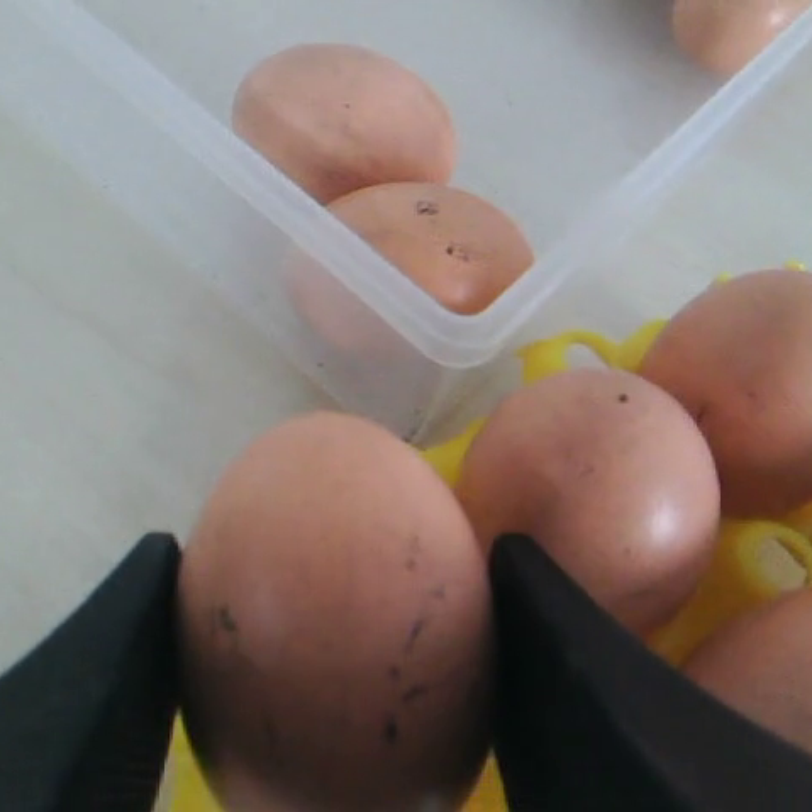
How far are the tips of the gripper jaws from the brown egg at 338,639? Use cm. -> 3.2
